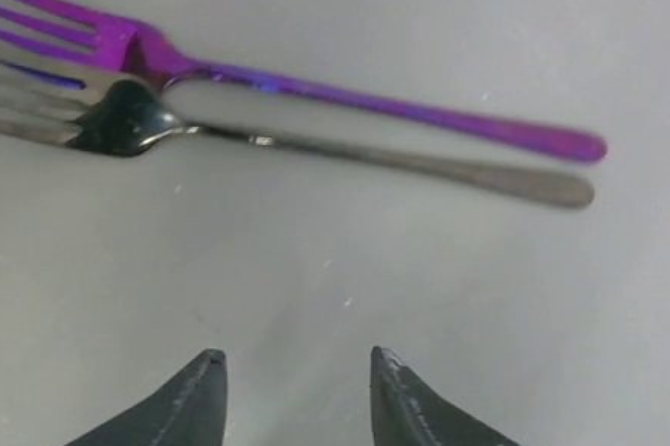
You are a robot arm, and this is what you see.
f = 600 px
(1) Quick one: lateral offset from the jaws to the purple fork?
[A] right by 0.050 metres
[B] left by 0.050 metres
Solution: [B]
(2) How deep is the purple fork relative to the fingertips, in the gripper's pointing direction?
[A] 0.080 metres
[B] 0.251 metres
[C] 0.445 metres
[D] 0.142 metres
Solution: [A]
